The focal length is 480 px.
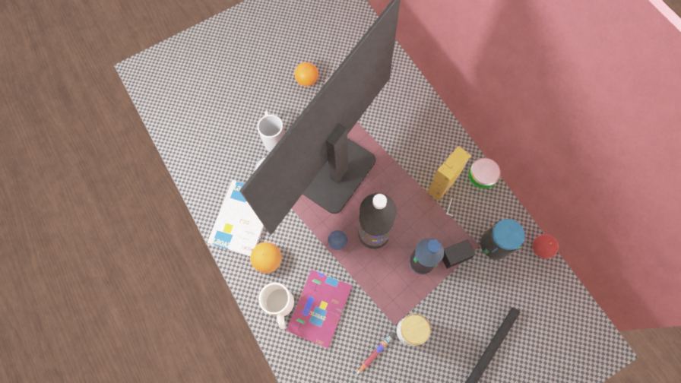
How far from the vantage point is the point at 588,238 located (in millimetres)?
1491

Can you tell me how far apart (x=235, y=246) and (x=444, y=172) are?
23.66 inches

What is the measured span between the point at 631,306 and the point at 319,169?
3.455 feet

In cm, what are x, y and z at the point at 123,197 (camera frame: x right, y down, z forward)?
(-104.1, 2.7, 231.4)

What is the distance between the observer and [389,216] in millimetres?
1114

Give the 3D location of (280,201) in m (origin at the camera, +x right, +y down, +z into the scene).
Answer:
(-0.139, 0.024, 1.127)

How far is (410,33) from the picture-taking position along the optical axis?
1865mm

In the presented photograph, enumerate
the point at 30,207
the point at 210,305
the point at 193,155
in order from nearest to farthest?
the point at 193,155
the point at 210,305
the point at 30,207

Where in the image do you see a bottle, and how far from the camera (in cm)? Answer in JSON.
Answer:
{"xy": [426, 256], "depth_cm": 116.3}

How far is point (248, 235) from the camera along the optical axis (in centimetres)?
135.0

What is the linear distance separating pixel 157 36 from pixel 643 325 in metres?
2.549

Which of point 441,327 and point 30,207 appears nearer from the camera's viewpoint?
point 441,327

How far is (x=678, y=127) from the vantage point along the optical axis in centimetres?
98.9

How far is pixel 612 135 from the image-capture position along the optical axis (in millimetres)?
1171

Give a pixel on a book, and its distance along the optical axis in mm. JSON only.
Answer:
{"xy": [319, 308], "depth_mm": 1289}

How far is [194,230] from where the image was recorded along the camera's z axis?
88.66 inches

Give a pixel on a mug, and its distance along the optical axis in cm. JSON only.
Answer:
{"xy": [269, 129], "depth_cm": 143.8}

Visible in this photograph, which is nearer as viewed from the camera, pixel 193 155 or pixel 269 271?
pixel 269 271

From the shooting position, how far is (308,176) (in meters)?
1.209

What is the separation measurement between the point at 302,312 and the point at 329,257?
168mm
